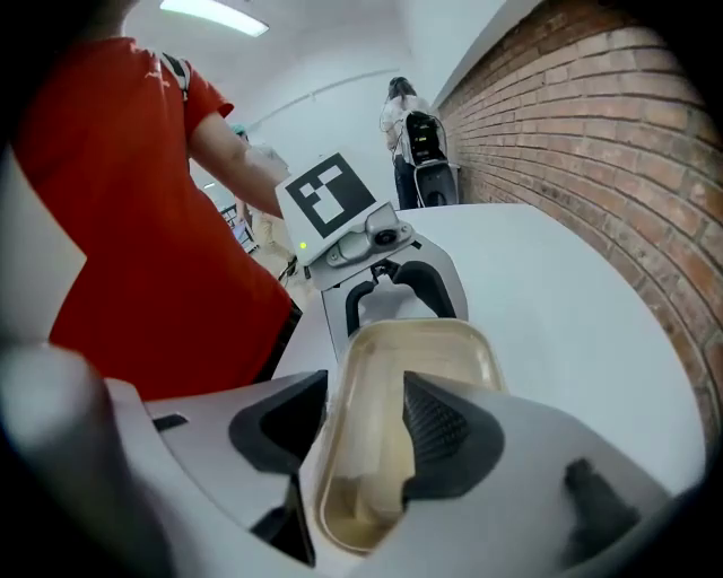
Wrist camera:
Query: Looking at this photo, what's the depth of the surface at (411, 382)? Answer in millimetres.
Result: 88mm.
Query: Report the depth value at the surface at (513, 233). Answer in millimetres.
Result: 297mm.
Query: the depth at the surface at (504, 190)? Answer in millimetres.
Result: 697mm.
